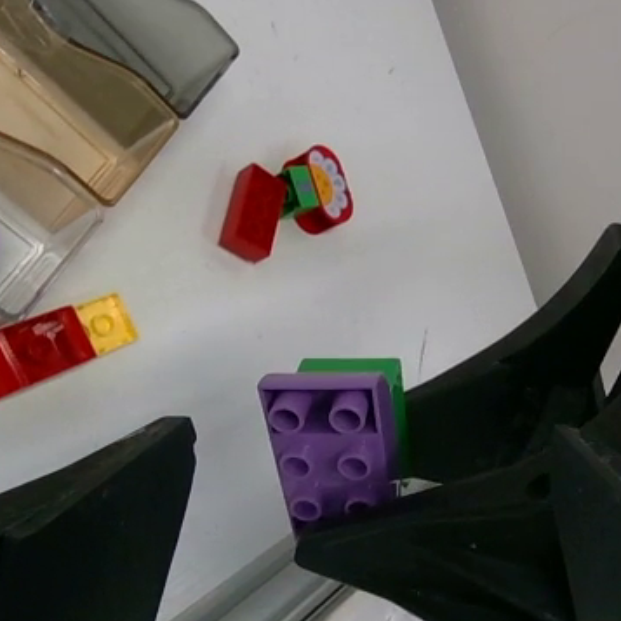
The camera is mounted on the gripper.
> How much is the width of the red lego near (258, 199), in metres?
0.036
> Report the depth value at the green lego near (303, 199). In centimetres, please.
50.8
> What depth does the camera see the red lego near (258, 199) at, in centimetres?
48.6
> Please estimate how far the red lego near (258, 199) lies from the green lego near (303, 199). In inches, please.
1.5
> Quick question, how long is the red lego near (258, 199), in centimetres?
6.6
